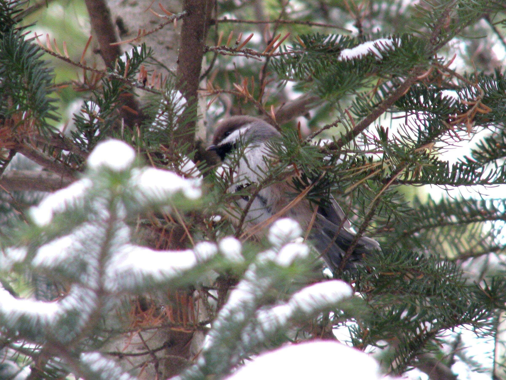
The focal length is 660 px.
[request] Tell me the distance from the viewpoint to the bird at (x=280, y=192). (in centimeters)
[reply] 38.6cm
